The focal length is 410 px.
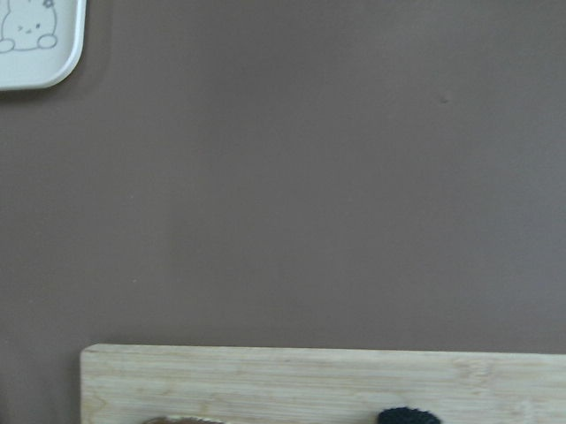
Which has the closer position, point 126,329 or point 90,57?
point 126,329

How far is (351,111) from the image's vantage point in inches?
10.66

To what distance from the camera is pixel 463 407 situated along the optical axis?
226 mm

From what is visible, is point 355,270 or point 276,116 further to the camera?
point 276,116

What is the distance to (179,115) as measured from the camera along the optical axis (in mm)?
299

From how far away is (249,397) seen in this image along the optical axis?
0.822 ft

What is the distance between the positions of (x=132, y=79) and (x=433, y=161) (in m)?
0.226

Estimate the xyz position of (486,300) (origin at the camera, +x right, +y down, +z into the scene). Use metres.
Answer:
(0.120, 0.054, 0.242)

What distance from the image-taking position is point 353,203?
0.265 metres

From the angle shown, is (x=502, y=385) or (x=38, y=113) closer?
(x=502, y=385)

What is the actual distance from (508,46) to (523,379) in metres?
0.197

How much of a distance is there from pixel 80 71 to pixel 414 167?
0.264 m

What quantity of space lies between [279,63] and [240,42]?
0.034 metres

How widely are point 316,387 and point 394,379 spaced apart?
0.151 feet

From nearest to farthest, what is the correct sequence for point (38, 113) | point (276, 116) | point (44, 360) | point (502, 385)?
point (502, 385) → point (276, 116) → point (44, 360) → point (38, 113)

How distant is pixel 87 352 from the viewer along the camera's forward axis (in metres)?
0.278

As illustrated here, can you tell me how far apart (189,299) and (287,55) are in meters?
0.183

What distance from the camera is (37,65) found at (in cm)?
32.5

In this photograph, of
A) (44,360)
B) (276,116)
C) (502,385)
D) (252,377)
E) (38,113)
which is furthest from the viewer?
(38,113)

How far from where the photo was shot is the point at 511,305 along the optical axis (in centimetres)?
23.9

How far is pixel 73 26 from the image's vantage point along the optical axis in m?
0.320

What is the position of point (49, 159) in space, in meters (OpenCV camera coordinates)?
(-0.184, -0.040, 0.321)

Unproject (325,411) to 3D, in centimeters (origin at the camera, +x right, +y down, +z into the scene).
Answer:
(2.4, 11.8, 24.1)
